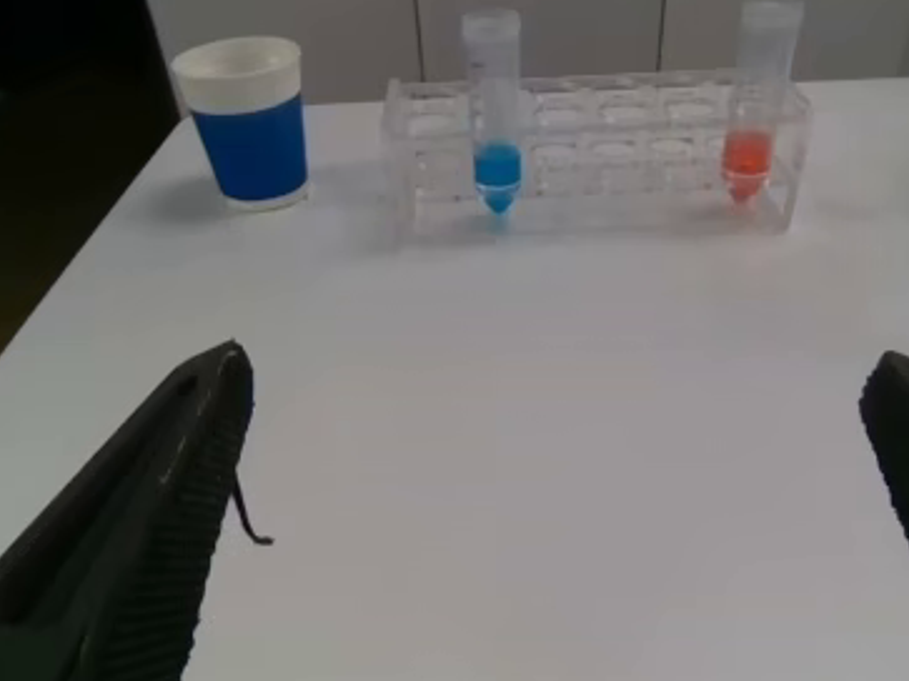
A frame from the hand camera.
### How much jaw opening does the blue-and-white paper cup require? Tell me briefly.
The blue-and-white paper cup is approximately 7 cm in width.

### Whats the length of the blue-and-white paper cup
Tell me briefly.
The estimate for the length of the blue-and-white paper cup is 11 cm.

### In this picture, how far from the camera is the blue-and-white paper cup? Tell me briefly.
The depth of the blue-and-white paper cup is 47 cm.

